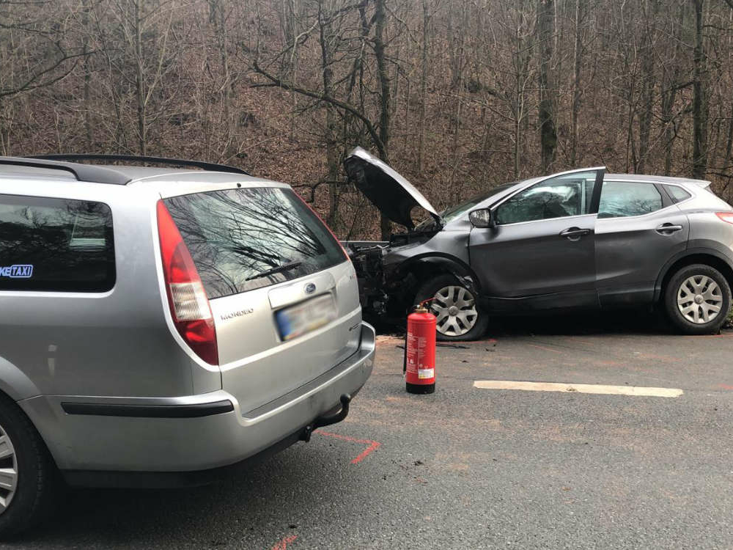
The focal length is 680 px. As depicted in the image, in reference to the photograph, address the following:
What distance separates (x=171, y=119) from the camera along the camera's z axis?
14.4 metres

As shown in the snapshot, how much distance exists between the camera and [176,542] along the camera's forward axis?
3.13 metres

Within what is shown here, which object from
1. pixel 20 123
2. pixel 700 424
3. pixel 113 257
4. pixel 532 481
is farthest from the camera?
pixel 20 123

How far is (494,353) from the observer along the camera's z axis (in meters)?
7.02

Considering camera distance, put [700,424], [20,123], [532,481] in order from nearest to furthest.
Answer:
1. [532,481]
2. [700,424]
3. [20,123]

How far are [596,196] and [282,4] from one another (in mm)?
12804

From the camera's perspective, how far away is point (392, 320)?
781 cm

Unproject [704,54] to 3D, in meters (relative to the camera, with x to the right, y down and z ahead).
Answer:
(7.29, -4.76, 14.63)

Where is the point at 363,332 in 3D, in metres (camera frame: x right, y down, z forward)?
(-0.02, 0.36, 4.19)

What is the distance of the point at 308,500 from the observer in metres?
3.58

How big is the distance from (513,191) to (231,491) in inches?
199

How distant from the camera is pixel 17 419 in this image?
2.93 m

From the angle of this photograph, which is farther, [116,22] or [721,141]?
[721,141]

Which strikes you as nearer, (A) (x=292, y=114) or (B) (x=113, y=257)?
(B) (x=113, y=257)

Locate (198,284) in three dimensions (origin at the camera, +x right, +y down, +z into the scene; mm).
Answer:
(-717, 39, 2883)

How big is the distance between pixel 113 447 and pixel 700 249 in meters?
6.70

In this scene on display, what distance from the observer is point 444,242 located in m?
7.50

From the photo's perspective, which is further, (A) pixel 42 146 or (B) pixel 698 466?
(A) pixel 42 146

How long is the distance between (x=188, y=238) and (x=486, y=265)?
16.1 feet

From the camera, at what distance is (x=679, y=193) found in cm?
762

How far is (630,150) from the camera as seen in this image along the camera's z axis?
1695cm

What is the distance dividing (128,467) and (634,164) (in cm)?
1522

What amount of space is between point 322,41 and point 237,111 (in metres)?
3.66
